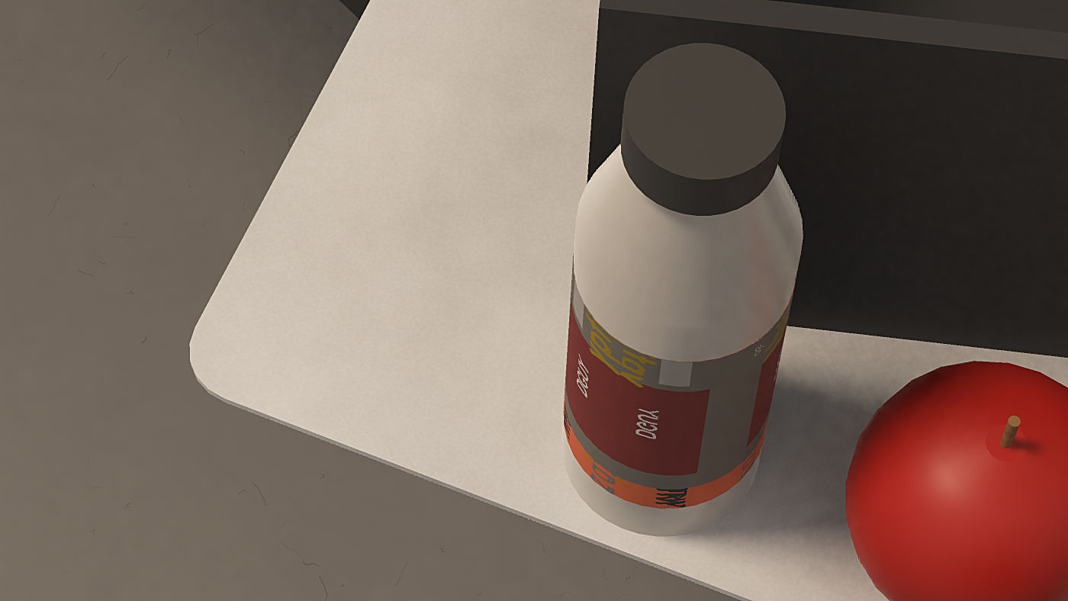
1. Is it the case that pixel column 957, row 274 lies farther from the camera than the bottle at column 680, row 295?
yes
2. At what distance from the camera does pixel column 654, row 112 appear? Tell me briefly.
53.6 centimeters.
3. Compare the depth of pixel column 512, row 172 and pixel column 738, row 81; which is closer to the camera? Tell me briefly.
Pixel column 738, row 81 is nearer.
